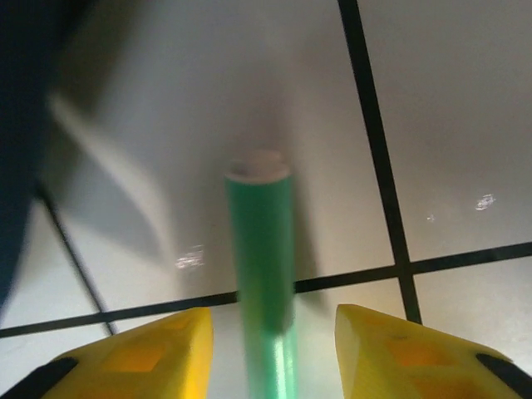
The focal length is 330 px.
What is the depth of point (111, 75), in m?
0.085
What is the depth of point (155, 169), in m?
0.092
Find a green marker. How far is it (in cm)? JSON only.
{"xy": [259, 233], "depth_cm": 8.5}
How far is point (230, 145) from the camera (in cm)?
8.5
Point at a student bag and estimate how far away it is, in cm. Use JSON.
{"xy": [15, 125], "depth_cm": 9.1}
